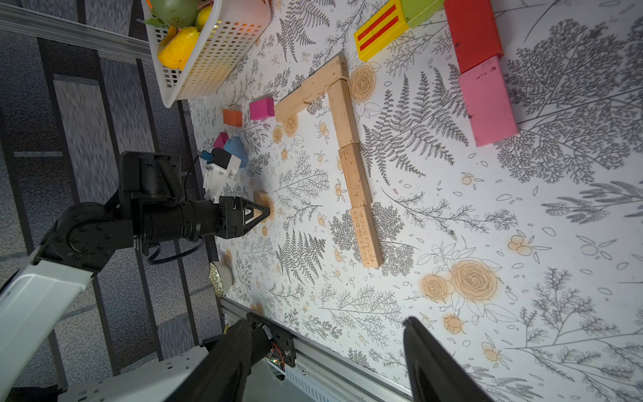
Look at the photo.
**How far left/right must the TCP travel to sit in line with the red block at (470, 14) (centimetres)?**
11.7 cm right

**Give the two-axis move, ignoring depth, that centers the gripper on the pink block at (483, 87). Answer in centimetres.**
12.9 cm right, then 8.4 cm up

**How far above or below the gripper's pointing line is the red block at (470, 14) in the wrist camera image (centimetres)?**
13.4 cm up

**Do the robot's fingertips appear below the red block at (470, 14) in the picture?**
yes

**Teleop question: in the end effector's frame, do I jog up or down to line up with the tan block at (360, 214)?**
down

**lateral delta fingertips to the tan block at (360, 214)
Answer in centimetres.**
4.4 cm right

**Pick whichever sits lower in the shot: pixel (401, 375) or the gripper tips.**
pixel (401, 375)

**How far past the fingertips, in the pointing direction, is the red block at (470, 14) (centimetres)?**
16.7 cm

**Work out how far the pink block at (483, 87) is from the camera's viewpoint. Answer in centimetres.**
18.5 cm

